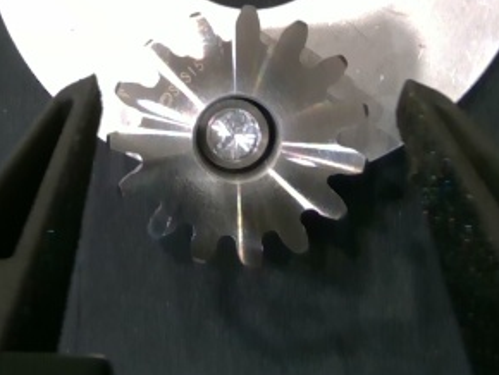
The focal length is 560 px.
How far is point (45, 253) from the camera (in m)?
0.081
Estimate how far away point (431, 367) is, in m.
0.147
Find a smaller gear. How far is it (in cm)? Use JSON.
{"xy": [243, 121], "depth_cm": 10.5}
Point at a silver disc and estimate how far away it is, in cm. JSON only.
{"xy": [412, 9], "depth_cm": 13.3}
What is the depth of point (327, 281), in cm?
14.8
